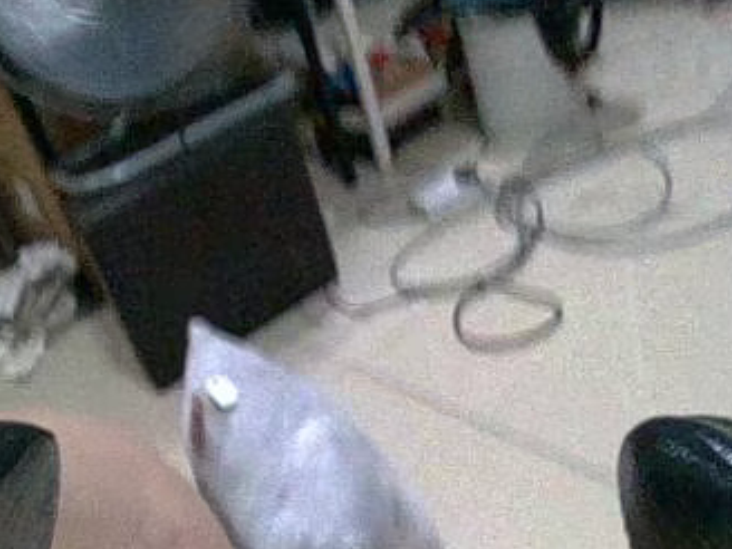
depth check: point (x=1, y=434) vs point (x=264, y=373), which is farther
Point (x=264, y=373)

Determine whether point (x=521, y=226) or point (x=320, y=518) is closer to the camera.
Point (x=320, y=518)

Order point (x=222, y=474) and point (x=715, y=451) by distance to the camera: which is closest?
Point (x=715, y=451)

Tell me how far into the scene point (x=554, y=275) sits, measured from the camera. No need to be exact.
Approximately 1.40 m

What's the 3D distance point (x=264, y=373) to point (x=1, y=434)? No need to be exact.
Approximately 0.58 m

Find the distance between point (x=320, y=518) and point (x=715, y=451). No need to be exact.
Approximately 0.46 m

